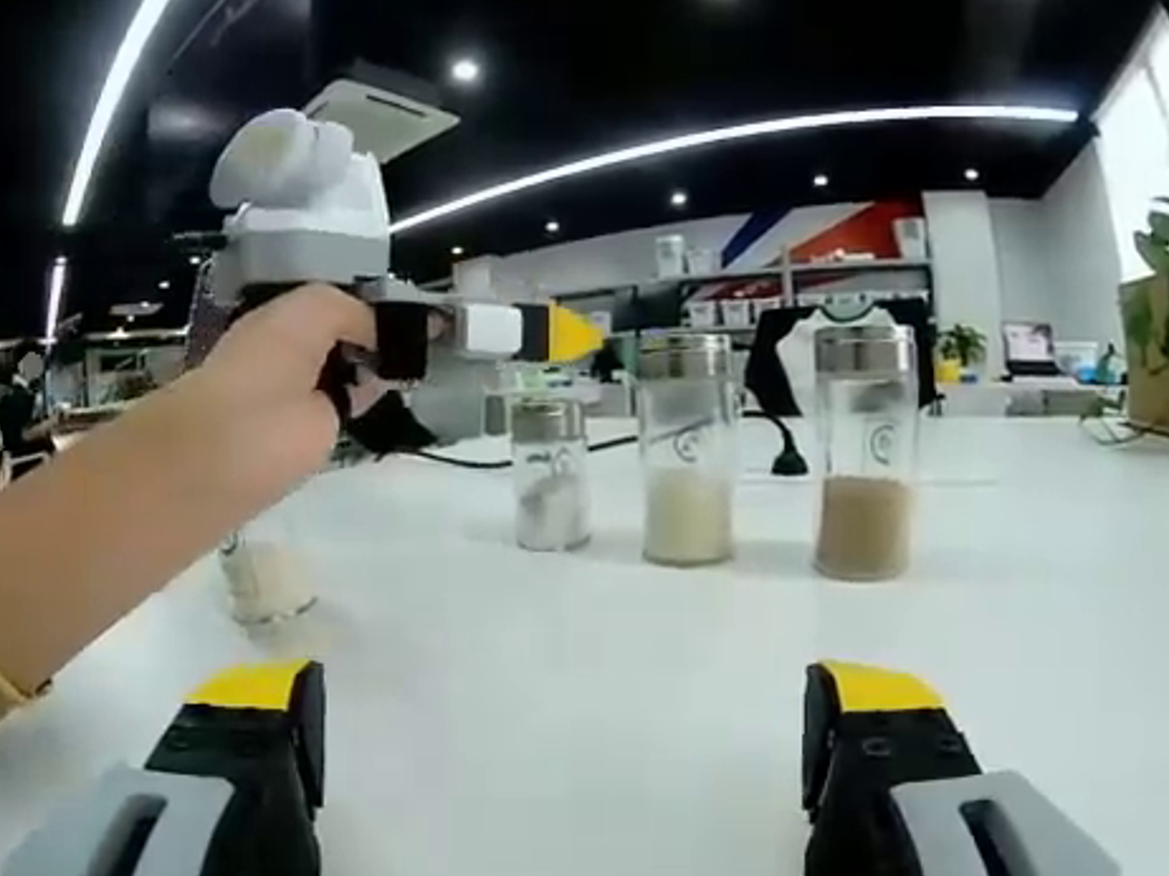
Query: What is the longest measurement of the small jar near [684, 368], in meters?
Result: 0.118
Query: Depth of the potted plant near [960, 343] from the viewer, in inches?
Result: 92.2
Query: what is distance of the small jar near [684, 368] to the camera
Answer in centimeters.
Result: 26.1
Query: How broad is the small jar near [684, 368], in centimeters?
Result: 5.0
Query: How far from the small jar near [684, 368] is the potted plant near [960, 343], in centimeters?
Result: 302.7
